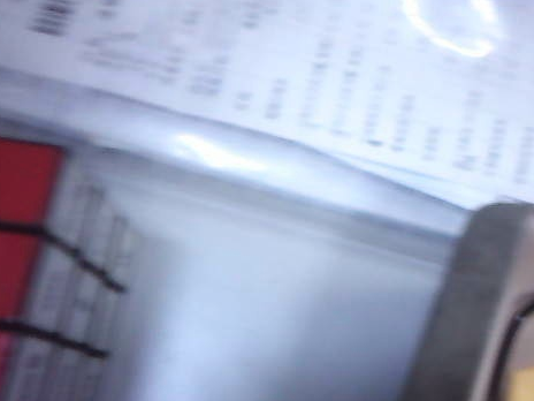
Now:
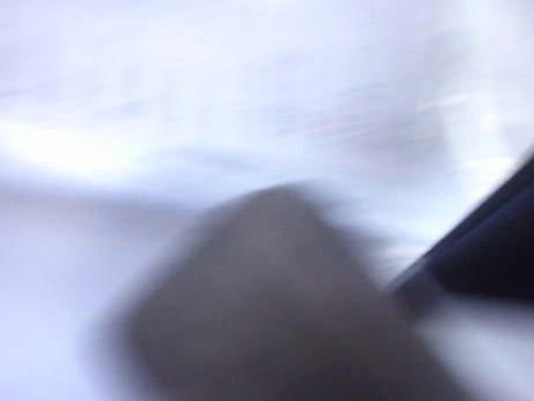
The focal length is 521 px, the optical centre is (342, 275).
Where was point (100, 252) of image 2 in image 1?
[403, 284]
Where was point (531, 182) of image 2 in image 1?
moved
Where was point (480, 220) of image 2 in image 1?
moved
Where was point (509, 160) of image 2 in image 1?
out of view
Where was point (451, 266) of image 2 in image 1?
moved
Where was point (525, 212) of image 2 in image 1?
out of view
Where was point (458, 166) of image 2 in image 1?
out of view
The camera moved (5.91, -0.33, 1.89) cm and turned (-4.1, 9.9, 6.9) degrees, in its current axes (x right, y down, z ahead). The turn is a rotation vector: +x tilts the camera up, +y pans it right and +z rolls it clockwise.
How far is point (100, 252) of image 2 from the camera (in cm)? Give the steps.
Match in image 1: (403, 284)
Lens distortion: small
Corrected for the turn = (403, 284) rotated by (4.1, -9.9, -6.9) degrees = (311, 245)
Disparity in x = 311 - 100 = 211 px
Pixels from centre = 311 - 342 = -31 px
Depth = (focal length · move right - pixels from centre · move ahead) / disparity = (521 · 5.91 - (-31) · 1.89) / 211 = (3079.11 - (-58.59)) / 211 = 3137.7 / 211 = 14.9 cm
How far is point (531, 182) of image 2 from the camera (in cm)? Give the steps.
Match in image 1: it moved, so can't triangulate
Estimated depth ≈ 10.6 cm
